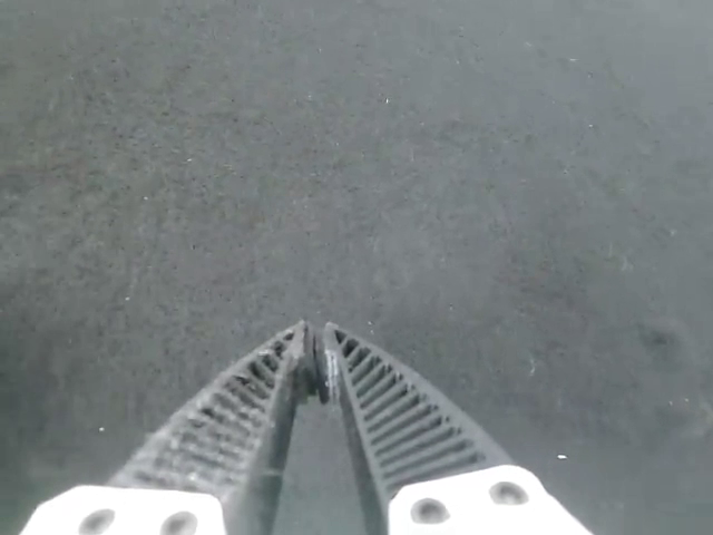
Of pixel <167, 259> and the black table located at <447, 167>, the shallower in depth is pixel <167, 259>.
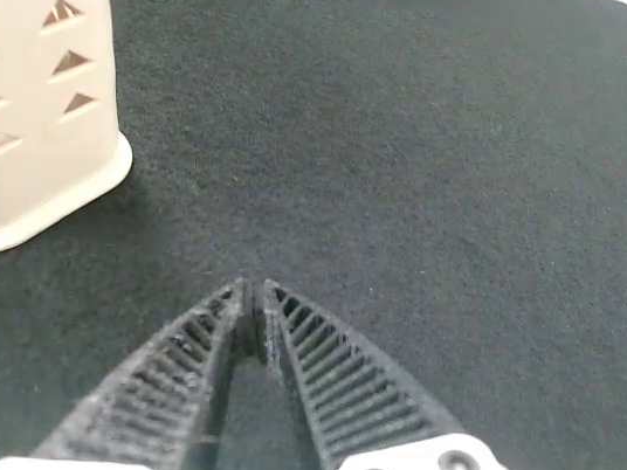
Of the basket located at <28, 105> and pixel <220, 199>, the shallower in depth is the basket located at <28, 105>.
